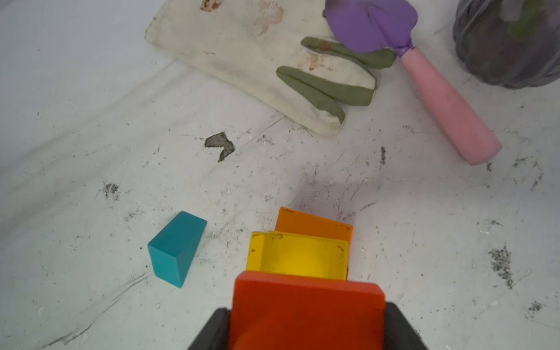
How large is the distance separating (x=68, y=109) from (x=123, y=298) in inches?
8.21

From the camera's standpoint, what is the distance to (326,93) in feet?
0.795

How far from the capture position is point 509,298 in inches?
7.36

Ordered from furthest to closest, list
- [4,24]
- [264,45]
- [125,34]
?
[4,24] → [125,34] → [264,45]

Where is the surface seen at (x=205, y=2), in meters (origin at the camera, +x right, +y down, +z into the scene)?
(-0.079, -0.177, 0.295)

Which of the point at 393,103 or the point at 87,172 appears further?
the point at 87,172

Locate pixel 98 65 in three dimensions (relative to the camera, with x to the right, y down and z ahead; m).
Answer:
(-0.208, -0.120, 0.325)

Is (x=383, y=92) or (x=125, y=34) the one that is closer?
(x=383, y=92)

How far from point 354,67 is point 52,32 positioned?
376 millimetres

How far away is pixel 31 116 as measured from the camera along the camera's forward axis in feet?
1.095

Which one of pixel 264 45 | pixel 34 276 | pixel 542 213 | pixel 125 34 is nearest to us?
pixel 542 213

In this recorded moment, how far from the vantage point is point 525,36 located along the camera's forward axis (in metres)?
0.164

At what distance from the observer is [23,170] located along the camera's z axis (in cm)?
32.1

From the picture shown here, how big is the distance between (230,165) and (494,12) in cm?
23.7

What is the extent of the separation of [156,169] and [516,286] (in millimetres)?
324

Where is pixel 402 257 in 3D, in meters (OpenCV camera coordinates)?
(0.100, 0.062, 0.210)

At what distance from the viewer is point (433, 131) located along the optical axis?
221mm

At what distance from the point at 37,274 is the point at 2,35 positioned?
300 millimetres

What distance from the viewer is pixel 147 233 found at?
0.269 metres

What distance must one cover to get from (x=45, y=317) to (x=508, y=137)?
1.459ft

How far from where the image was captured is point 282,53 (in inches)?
10.30

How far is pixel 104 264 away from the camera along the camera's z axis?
274 mm

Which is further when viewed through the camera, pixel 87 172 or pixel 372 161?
pixel 87 172
